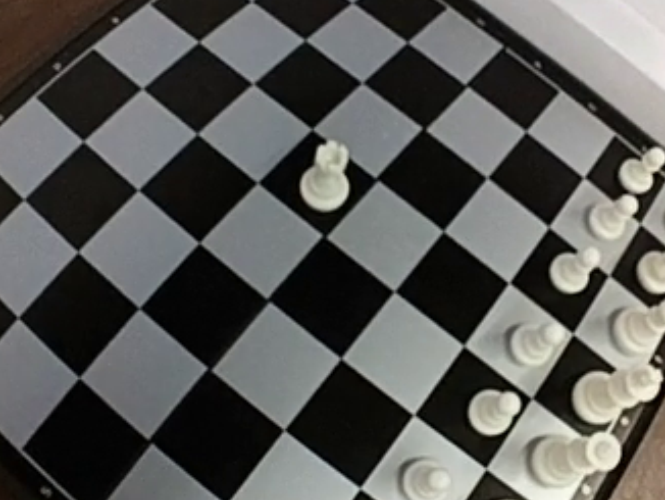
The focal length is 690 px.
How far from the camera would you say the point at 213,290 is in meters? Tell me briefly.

0.238 metres from the camera.

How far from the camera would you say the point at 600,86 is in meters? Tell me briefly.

0.293 metres from the camera.

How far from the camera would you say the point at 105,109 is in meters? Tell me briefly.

0.260 metres from the camera.

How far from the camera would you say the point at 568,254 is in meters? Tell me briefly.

0.254 metres from the camera.

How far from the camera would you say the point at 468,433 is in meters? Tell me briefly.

0.228 metres from the camera.

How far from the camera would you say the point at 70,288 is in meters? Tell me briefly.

0.232 metres from the camera.

